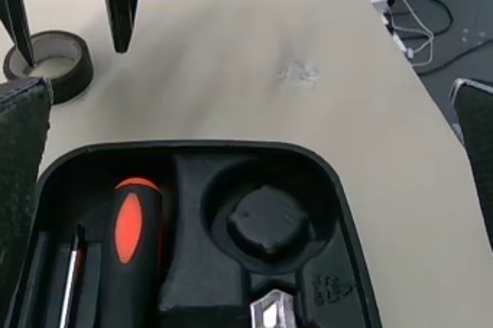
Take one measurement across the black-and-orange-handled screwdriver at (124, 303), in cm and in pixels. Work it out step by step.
Real size ≈ 2.1 cm
Opposite edges: (99, 301), (152, 307)
Size in pixels = √((152 − 99)² + (307 − 301)²) = 53 px
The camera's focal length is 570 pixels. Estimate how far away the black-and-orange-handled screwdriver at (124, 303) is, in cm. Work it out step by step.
Distance from the camera = focal length × real size ÷ size in pixels = 570 × 2.1 ÷ 53 = 22.6 cm
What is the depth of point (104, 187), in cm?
27.2
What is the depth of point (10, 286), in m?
0.078
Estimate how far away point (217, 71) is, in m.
0.385
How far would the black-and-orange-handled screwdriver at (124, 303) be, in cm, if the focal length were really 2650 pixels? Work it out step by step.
Distance from the camera = focal length × real size ÷ size in pixels = 2650 × 2.1 ÷ 53 = 105.0 cm
